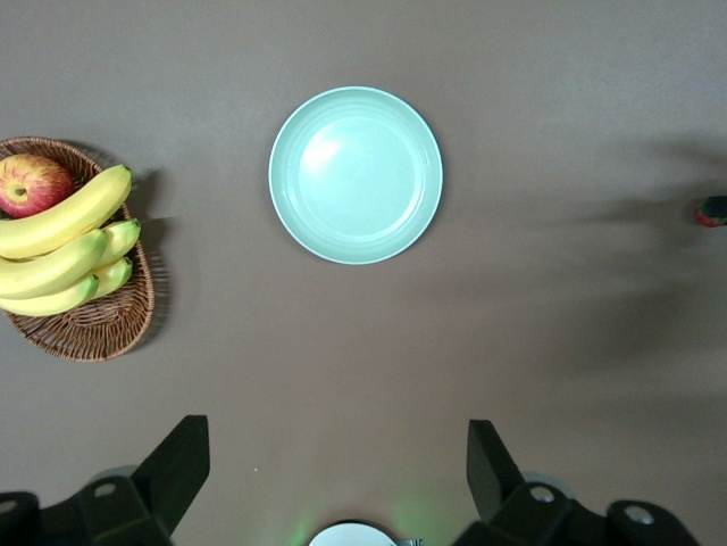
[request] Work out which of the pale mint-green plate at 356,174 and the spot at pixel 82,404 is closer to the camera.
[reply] pale mint-green plate at 356,174
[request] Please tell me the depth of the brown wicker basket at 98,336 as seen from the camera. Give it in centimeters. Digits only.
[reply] 58
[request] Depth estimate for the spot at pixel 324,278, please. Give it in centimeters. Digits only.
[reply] 56
